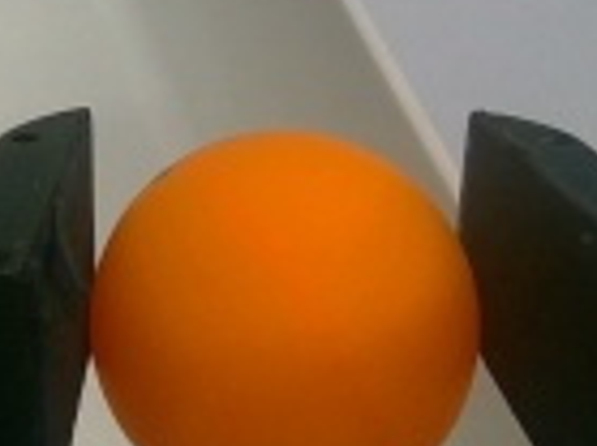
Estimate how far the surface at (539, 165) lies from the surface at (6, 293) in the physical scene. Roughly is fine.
51 millimeters.
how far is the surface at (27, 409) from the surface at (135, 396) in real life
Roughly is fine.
14 millimeters.
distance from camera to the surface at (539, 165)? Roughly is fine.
93 millimeters.
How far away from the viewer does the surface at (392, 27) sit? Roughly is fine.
284 millimeters.
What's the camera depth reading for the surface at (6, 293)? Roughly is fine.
73 millimeters.
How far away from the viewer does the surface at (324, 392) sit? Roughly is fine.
84 millimeters.
